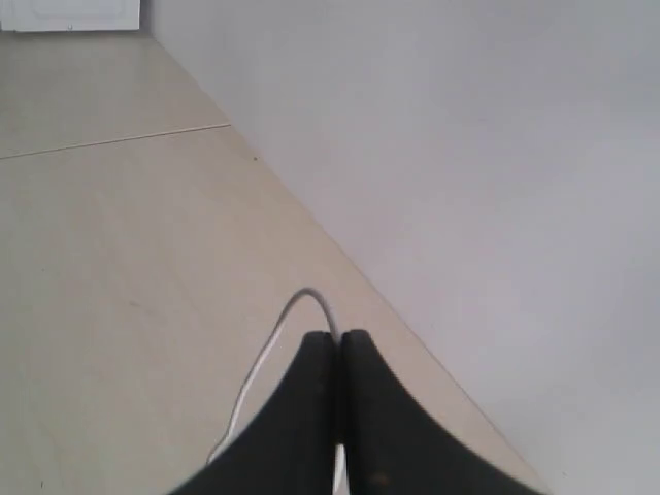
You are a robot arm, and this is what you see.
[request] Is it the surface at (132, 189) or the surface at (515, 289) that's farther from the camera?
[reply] surface at (132, 189)
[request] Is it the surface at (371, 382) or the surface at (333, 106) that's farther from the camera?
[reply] surface at (333, 106)
